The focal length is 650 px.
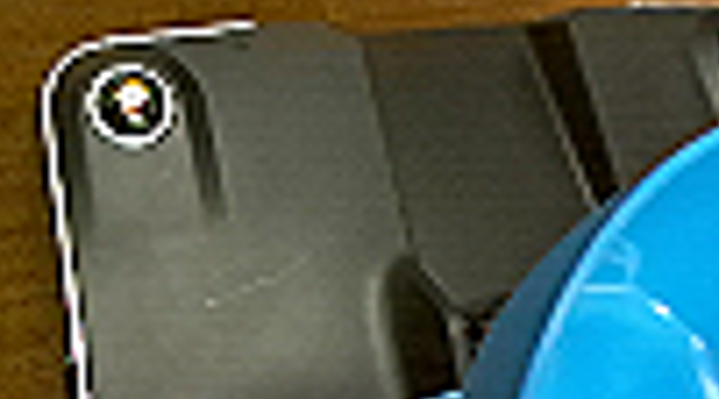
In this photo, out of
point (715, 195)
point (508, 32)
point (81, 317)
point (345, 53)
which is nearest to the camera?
point (715, 195)

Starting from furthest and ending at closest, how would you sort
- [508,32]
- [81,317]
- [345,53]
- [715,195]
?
[508,32] > [345,53] > [81,317] > [715,195]

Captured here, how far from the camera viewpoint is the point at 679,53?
594mm

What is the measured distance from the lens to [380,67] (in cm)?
54.7

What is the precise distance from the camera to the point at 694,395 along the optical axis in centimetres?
19.2

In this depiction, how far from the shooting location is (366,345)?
1.383 feet

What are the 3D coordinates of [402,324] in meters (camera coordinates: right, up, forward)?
(0.028, -0.083, 0.428)

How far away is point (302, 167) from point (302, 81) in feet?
0.218

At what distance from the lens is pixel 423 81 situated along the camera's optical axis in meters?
0.553

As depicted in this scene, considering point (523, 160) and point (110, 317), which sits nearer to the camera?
point (110, 317)

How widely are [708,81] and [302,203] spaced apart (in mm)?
397

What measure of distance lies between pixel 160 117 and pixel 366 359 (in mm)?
209

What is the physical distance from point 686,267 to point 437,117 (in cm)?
36.8

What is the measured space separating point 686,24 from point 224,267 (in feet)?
1.561

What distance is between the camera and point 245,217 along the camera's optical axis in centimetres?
43.0

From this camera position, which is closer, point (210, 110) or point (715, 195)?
point (715, 195)

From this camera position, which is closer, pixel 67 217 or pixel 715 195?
pixel 715 195

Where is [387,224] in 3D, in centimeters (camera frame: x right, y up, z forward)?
(2.0, -1.8, 45.4)

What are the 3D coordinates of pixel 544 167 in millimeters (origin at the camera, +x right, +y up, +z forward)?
(156, 27, 553)

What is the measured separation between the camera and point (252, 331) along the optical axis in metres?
0.407

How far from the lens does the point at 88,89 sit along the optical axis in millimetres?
418

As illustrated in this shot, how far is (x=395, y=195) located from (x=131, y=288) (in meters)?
0.189

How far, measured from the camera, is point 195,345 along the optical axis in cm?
39.6
